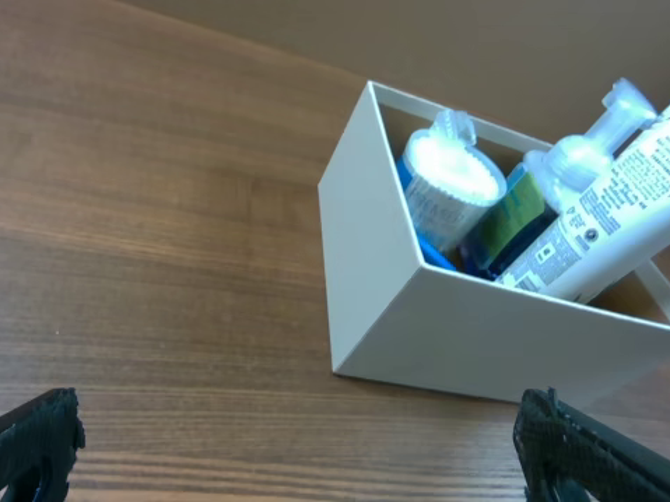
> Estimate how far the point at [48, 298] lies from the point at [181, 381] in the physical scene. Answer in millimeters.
approx 85 mm
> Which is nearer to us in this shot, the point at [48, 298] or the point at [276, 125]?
The point at [48, 298] is in front.
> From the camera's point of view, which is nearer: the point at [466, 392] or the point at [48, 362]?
Pretty sure it's the point at [48, 362].
